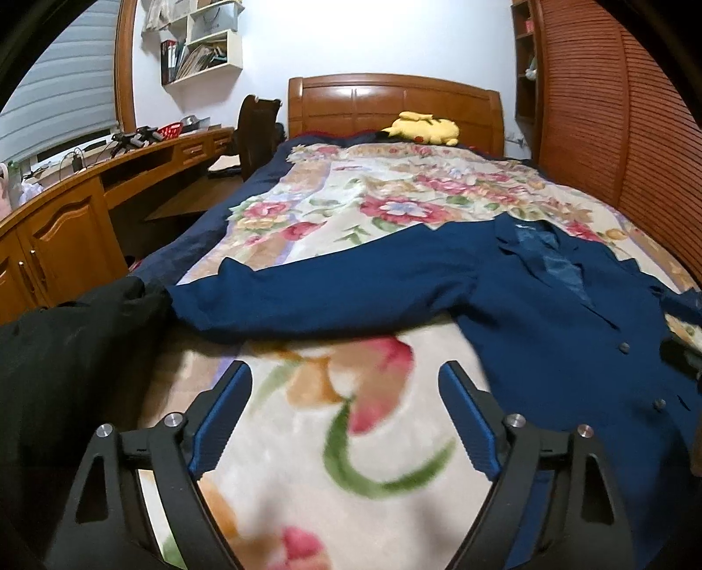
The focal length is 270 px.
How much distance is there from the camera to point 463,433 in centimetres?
7.9

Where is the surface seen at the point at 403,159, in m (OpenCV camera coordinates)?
(0.255, -0.579, 1.048)

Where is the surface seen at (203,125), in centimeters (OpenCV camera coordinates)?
(-94.0, -112.5, 137.0)

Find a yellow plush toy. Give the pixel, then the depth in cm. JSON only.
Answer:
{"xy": [421, 127], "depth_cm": 121.6}

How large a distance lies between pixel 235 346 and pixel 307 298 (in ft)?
0.270

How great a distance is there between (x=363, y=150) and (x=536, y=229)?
94.8 cm

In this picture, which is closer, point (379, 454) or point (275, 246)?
point (379, 454)

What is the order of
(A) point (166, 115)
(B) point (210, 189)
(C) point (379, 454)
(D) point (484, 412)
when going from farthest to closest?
(A) point (166, 115) → (B) point (210, 189) → (C) point (379, 454) → (D) point (484, 412)

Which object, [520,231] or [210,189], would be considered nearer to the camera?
[520,231]

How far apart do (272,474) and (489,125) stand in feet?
6.401

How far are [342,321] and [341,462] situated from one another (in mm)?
119

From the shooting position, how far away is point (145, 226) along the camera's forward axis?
2.856 feet

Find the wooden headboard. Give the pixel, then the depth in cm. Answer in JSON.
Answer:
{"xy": [395, 105], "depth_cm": 130.0}

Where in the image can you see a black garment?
(66, 351)

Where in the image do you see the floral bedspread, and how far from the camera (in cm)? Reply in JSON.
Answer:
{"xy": [373, 211], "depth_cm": 49.8}

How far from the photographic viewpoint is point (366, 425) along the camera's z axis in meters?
0.174

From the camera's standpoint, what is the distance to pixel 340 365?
21.8 centimetres

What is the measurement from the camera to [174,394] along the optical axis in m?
0.190

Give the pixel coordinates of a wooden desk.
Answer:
(88,206)

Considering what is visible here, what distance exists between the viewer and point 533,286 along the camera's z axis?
0.239m

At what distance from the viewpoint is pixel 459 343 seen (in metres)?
0.231

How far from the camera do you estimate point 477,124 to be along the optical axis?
4.317 ft

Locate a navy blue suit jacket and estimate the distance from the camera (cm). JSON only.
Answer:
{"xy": [549, 307], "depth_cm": 22.1}
